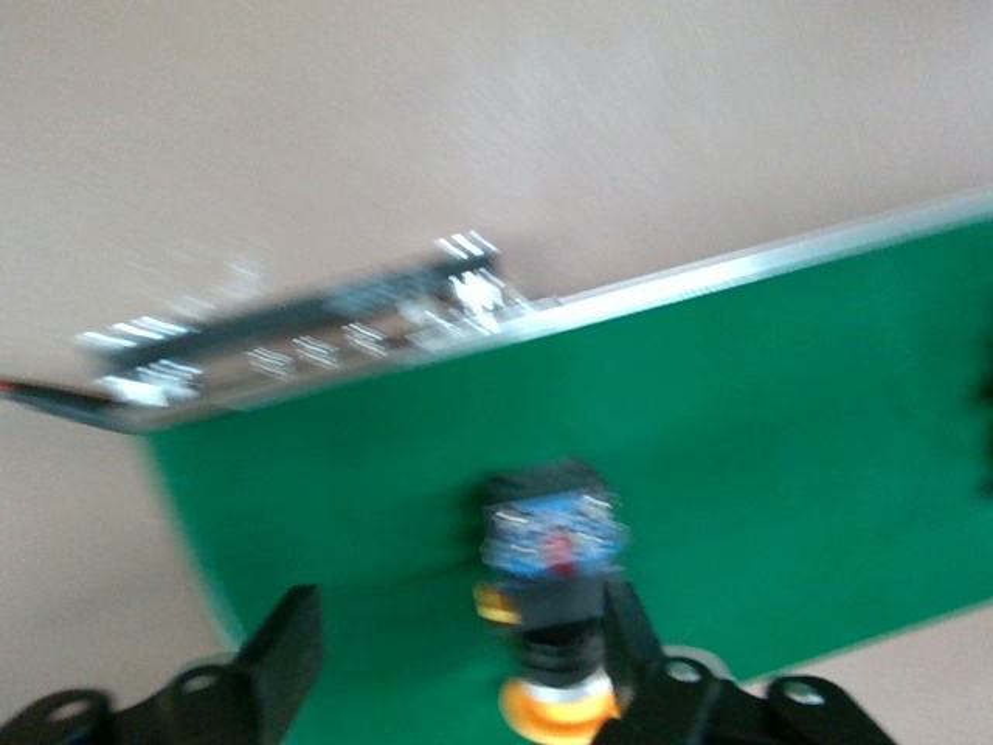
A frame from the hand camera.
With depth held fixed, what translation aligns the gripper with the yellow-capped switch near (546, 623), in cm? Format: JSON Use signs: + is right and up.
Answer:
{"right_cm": 2.4, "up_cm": -1.4}
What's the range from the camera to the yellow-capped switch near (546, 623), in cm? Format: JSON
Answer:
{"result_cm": 18.4}
